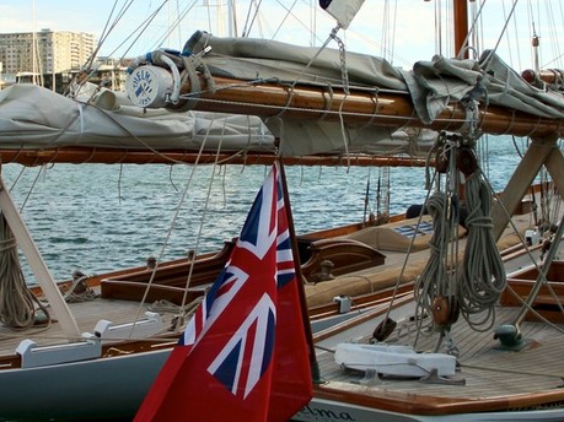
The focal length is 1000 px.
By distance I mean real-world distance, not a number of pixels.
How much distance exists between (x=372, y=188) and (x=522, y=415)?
46736mm

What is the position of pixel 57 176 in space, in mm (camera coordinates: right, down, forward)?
(-13613, -2119, 59884)

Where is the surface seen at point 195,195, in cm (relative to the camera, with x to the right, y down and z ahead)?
(-376, -67, 4343)

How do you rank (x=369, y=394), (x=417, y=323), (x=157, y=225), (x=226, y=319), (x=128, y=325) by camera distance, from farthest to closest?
(x=157, y=225), (x=128, y=325), (x=417, y=323), (x=369, y=394), (x=226, y=319)

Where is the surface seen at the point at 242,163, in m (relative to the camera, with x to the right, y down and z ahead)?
(-0.54, -0.65, 13.68)

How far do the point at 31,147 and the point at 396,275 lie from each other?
6.01 metres

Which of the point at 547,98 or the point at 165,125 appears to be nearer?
the point at 547,98

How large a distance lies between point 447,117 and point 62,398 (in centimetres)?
488

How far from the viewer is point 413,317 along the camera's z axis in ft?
34.0

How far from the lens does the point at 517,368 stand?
870cm

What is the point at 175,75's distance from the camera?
20.3ft

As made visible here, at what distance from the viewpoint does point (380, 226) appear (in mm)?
17979

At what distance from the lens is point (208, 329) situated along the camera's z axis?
6135mm

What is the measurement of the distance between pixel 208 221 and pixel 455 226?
26.3 meters

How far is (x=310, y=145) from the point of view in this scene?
7421mm

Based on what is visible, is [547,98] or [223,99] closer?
[223,99]

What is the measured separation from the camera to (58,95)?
11.1 metres

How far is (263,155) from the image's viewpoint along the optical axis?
13846 millimetres

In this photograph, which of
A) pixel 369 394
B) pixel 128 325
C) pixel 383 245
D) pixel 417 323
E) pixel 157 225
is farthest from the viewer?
pixel 157 225

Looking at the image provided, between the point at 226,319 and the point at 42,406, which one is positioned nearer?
the point at 226,319

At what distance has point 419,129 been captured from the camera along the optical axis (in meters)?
9.26

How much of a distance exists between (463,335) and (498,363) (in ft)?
3.68

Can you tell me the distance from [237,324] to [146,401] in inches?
28.6
